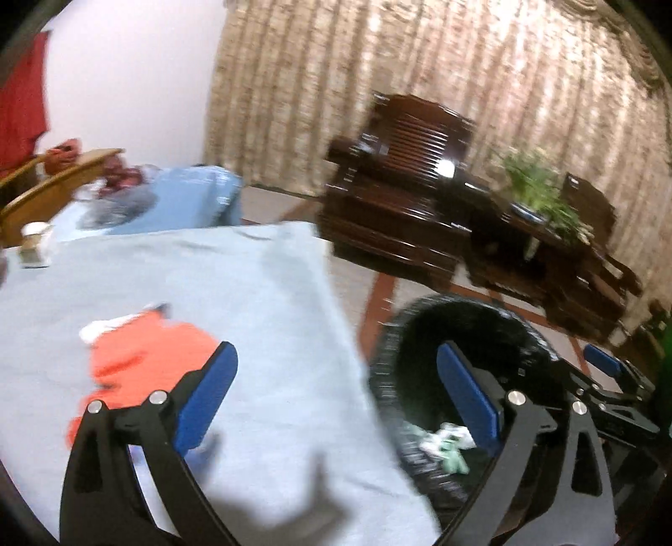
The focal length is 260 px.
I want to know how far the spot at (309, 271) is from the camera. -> Maybe 366 mm.
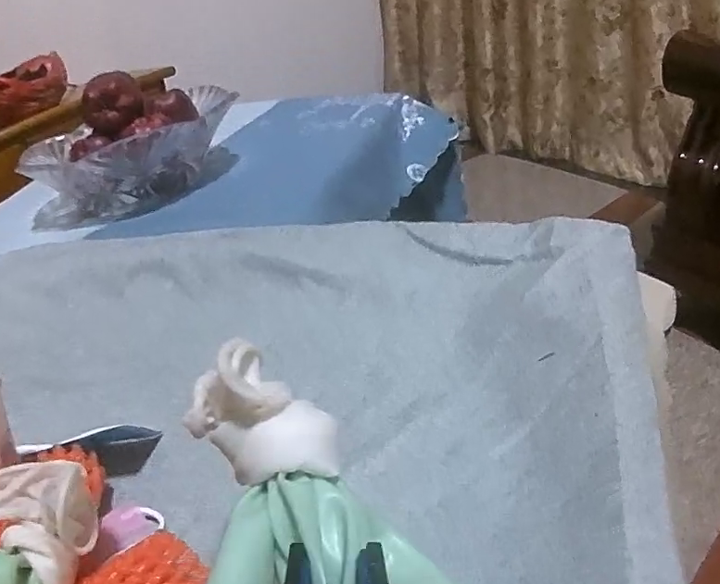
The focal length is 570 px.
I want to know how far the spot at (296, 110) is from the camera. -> Maybe 888 mm.
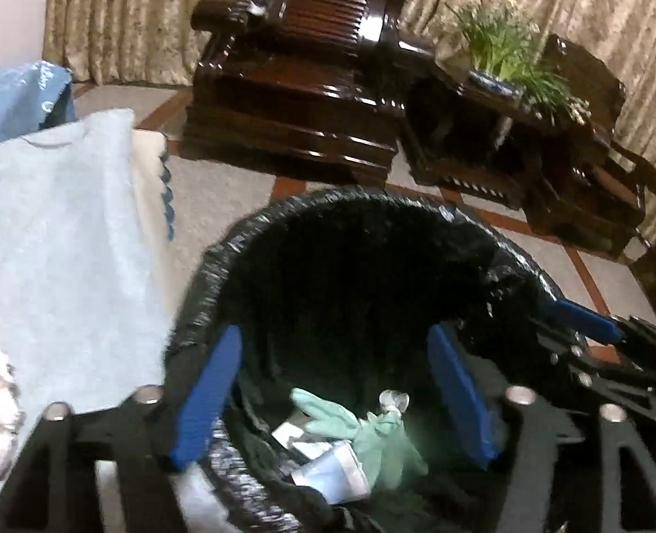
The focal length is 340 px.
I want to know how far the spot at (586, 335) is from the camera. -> Maybe 186 mm.
